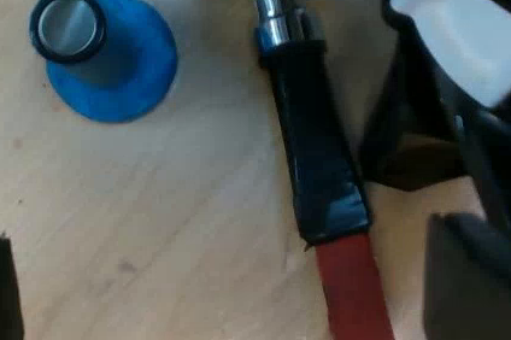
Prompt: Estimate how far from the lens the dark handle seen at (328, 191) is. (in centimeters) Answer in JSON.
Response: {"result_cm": 25.7}

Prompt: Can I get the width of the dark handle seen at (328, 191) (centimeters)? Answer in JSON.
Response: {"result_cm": 2.1}

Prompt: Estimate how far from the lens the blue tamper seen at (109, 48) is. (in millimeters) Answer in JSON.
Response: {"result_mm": 229}

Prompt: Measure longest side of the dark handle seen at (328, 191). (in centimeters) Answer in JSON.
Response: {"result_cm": 6.9}

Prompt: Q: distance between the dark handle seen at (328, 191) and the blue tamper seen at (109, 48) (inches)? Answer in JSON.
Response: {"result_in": 3.6}

